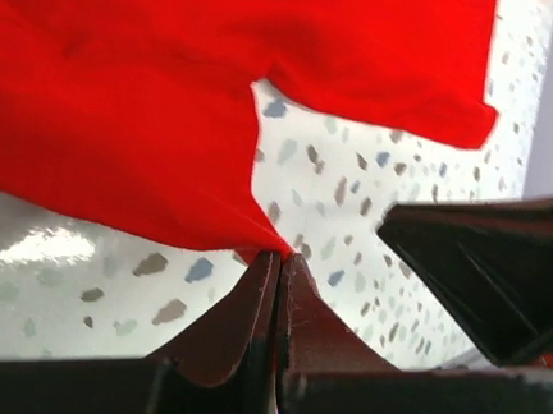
### Please compare point (323,321) and the red cloth near (211,22) and say which is nearer to the camera. Return JSON.
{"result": "point (323,321)"}

### Could you estimate how far point (485,294) is from the camera? [millimetres] A rough figure will do. Return JSON.
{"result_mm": 214}

### What's the depth of point (0,327) in this frame? [millimetres] A rough figure will do. Return JSON.
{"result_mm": 205}

### Nearer to camera: point (334,392), or point (416,189)? Return JSON.
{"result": "point (334,392)"}

